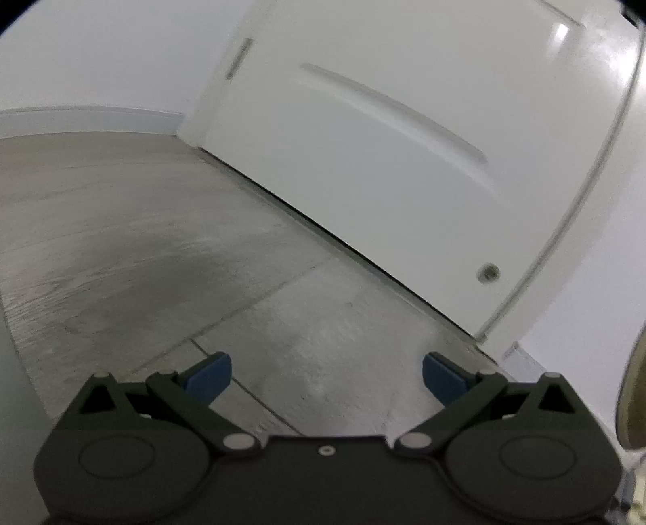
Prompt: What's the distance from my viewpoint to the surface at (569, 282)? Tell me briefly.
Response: Roughly 0.464 m.

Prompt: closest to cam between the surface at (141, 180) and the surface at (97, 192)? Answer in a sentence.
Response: The surface at (97, 192) is closest.

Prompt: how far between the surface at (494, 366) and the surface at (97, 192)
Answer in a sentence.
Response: They're about 0.821 m apart.

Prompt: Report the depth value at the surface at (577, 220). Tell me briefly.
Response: About 0.424 m.

